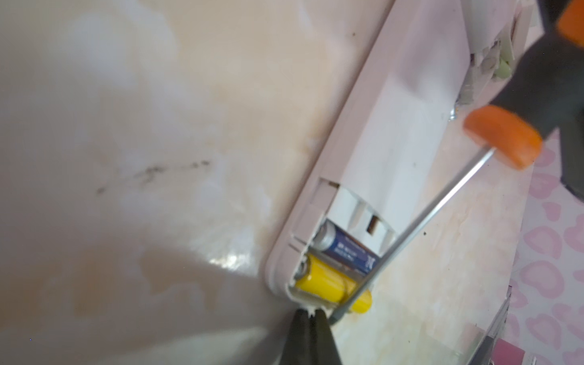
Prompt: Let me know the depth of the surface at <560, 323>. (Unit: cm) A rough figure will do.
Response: 53 cm.

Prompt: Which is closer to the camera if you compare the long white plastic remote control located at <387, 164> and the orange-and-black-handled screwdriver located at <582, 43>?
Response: The orange-and-black-handled screwdriver.

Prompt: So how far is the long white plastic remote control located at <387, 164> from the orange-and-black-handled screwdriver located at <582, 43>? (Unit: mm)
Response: 53 mm.

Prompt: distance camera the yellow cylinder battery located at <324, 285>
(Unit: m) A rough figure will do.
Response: 0.09 m.

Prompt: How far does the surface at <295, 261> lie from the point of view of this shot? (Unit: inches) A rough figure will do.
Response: 3 in.

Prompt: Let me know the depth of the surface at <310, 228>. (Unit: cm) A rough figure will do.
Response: 8 cm.

